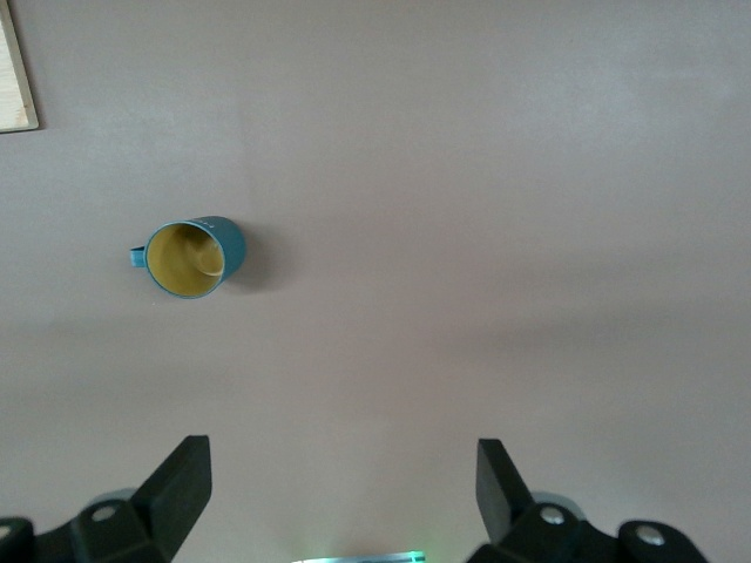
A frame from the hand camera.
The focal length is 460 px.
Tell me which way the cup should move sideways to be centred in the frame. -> Right.
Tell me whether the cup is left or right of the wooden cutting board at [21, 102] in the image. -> Right.
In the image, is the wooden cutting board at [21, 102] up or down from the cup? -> Up.
